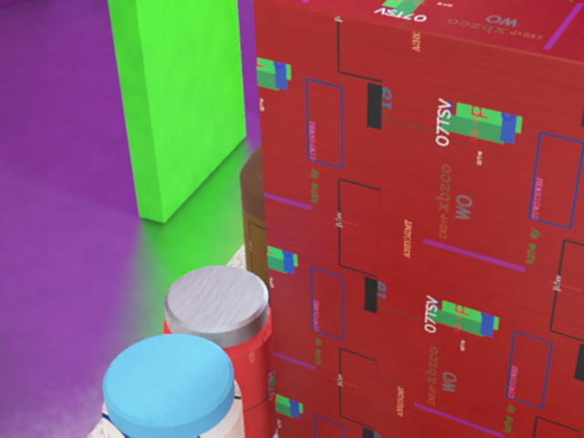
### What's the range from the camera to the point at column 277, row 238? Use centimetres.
Looking through the camera, the point at column 277, row 238 is about 49.0 cm away.

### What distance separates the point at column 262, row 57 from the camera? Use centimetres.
The camera is separated from the point at column 262, row 57 by 43.6 cm.

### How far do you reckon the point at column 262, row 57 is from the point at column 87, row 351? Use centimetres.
The straight-line distance between the point at column 262, row 57 and the point at column 87, row 351 is 128.6 cm.

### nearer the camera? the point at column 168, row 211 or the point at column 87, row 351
Between the point at column 168, row 211 and the point at column 87, row 351, the lens is nearest to the point at column 87, row 351.

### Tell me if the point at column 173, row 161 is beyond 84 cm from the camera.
yes

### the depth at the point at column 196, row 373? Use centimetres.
Seen from the camera, the point at column 196, row 373 lies at a depth of 48.6 cm.

